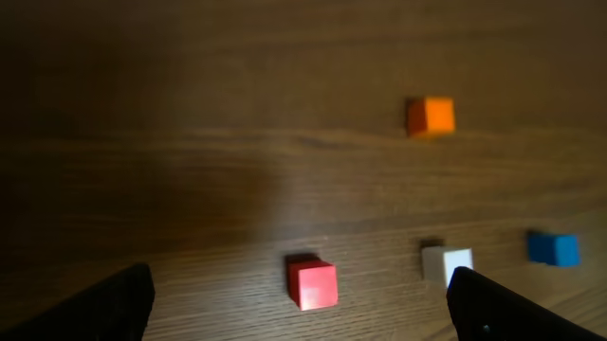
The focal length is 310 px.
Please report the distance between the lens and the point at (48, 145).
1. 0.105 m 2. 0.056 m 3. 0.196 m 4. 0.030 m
3
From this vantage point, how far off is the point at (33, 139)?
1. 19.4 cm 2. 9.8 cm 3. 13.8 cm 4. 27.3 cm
1
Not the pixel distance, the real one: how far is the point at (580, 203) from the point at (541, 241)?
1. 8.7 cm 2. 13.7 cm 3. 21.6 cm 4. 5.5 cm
1
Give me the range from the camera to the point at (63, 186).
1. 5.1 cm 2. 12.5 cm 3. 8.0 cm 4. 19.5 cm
4
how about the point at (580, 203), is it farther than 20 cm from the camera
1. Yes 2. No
1
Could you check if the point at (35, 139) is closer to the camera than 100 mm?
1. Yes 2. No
2
